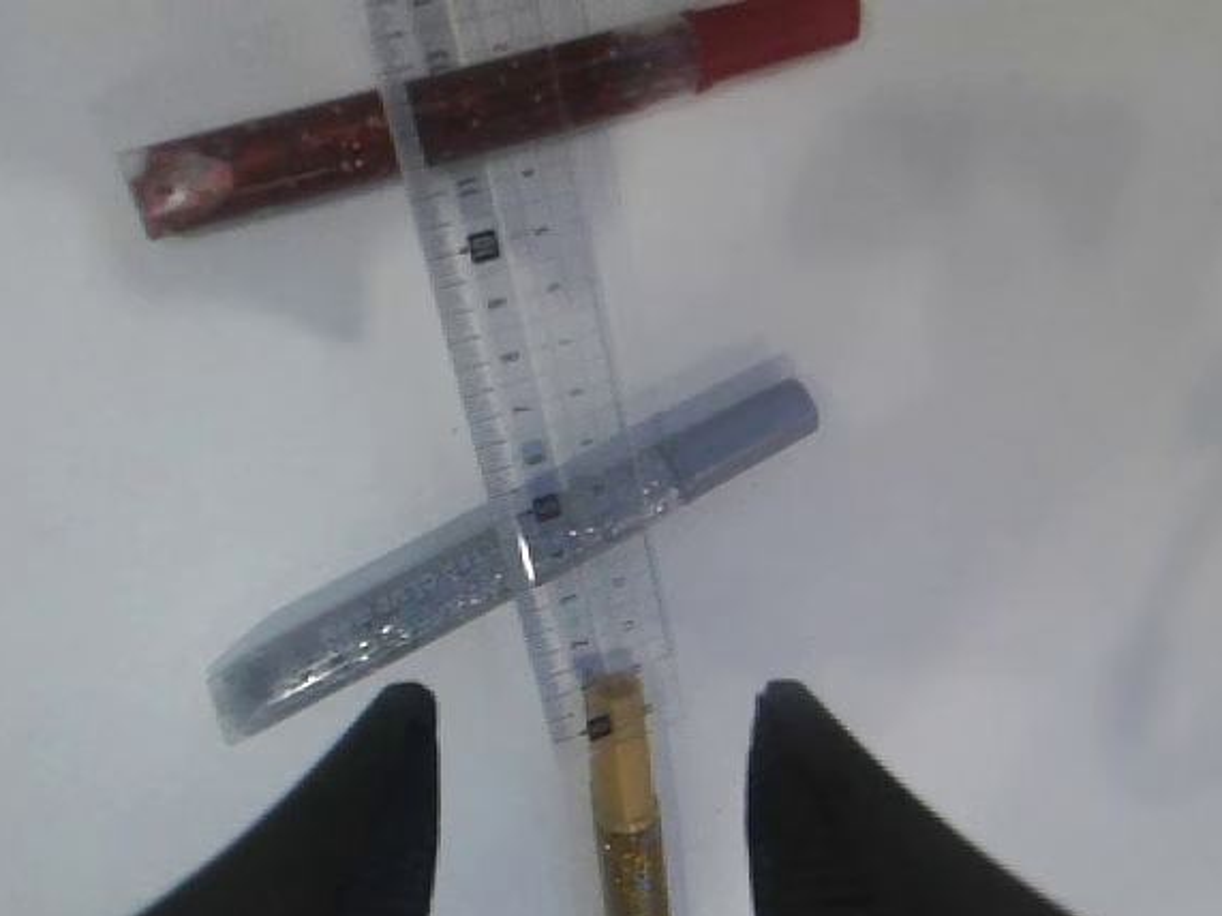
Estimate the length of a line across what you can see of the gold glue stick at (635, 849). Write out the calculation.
Real size ≈ 1.5 cm
Edges: (599, 853), (664, 846)
Size in the image = √((664 − 599)² + (853 − 846)²) = 65 px
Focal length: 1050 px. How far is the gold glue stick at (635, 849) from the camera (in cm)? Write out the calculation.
Distance = focal length × real size / size in the image = 1050 × 1.5 / 65 = 24.2 cm
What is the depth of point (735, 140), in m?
0.204
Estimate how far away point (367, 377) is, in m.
0.196
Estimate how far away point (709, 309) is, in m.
0.212
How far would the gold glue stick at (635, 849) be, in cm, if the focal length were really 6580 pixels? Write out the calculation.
Distance = focal length × real size / size in the image = 6580 × 1.5 / 65 = 151.8 cm
